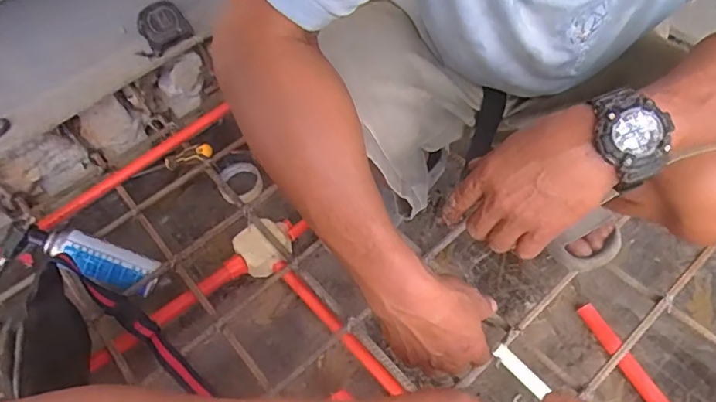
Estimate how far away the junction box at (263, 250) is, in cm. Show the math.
Edges: (235, 252), (283, 223)
Actual size ≈ 10.1 cm
Size in the image = √((283 - 235)² + (252 - 223)²) = 56 px
Focal length ≈ 530 px
Distance from the camera = focal length × actual size / size in the image = 530 × 10.1 / 56 = 95.6 cm
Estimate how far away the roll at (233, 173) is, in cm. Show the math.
Edges: (218, 189), (262, 188)
Actual size ≈ 8.8 cm
Size in the image = √((262 - 218)² + (189 - 188)²) = 44 px
Distance from the camera = focal length × actual size / size in the image = 530 × 8.8 / 44 = 106.0 cm
